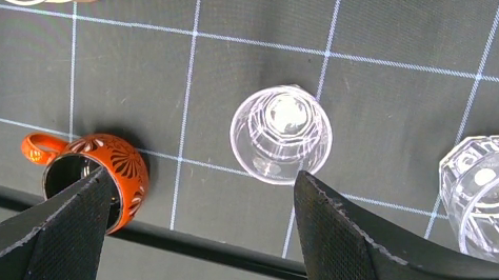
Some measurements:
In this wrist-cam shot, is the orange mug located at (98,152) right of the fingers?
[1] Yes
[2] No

2

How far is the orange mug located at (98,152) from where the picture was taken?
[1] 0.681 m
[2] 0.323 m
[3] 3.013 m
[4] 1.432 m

2

